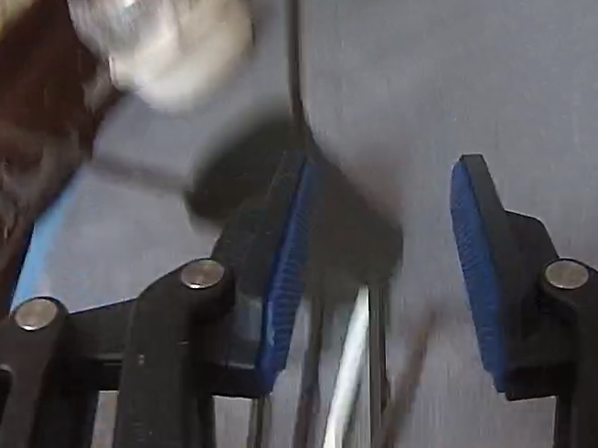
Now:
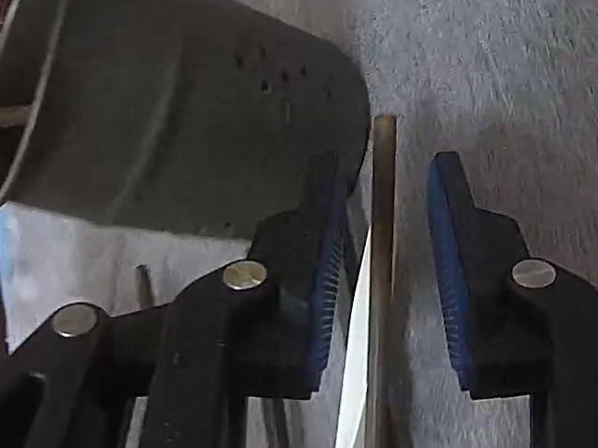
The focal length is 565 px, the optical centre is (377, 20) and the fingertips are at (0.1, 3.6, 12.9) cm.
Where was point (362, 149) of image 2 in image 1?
[393, 261]
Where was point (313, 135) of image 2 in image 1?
[351, 246]
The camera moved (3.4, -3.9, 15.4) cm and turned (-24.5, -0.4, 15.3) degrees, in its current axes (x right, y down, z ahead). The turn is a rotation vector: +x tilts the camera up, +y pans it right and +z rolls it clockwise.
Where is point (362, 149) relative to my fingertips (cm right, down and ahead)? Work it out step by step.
Same point in image 1: (393, 261)
Lens distortion: too large to triangulate
Estimated depth: about 17.5 cm
Right of the camera = (x - centre x) * depth / focal length = (362 - 377) * 17.5 / 565 = -0.5 cm
Down from the camera = (y - centre y) * depth / focal length = (149 - 20) * 17.5 / 565 = 4.0 cm
Offset = (right, down, depth) - fingertips = (-0.5, 4.0, 17.5) - (0.1, 3.6, 12.9) = (-0.6, 0.4, 4.6) cm
Between the fingers? no
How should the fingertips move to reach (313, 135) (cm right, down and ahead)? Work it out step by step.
Same point in image 1: (351, 246)
Lens distortion: too large to triangulate
Estimated depth: about 16.3 cm
Right of the camera = (x - centre x) * depth / focal length = (313 - 377) * 16.3 / 565 = -1.8 cm
Down from the camera = (y - centre y) * depth / focal length = (135 - 20) * 16.3 / 565 = 3.3 cm
Offset = (right, down, depth) - fingertips = (-1.8, 3.3, 16.3) - (0.1, 3.6, 12.9) = (-1.9, -0.3, 3.4) cm
Between the fingers? no
